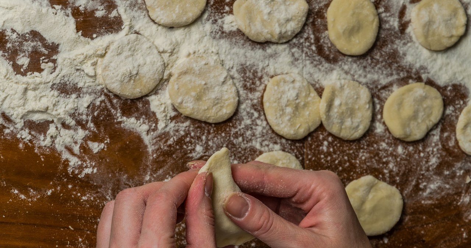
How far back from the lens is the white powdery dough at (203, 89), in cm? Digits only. 45.8
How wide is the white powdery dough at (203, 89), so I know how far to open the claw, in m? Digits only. 0.066
